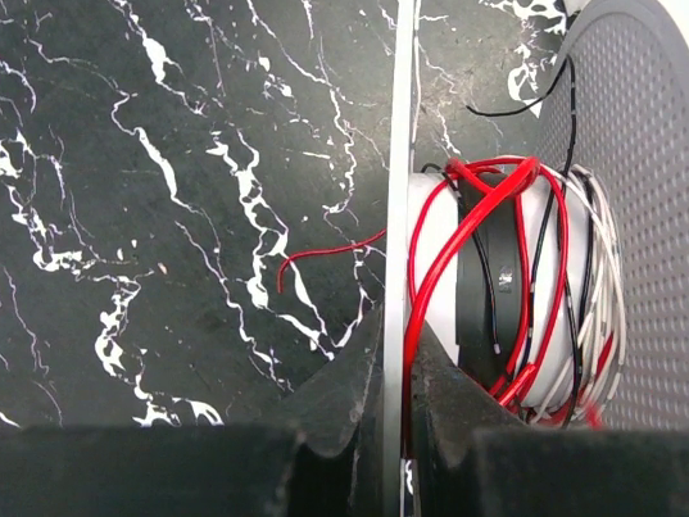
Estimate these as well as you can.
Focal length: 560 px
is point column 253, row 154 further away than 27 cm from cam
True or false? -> true
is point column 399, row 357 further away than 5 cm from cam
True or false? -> true
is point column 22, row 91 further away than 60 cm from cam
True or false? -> false
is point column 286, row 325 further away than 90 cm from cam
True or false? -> false
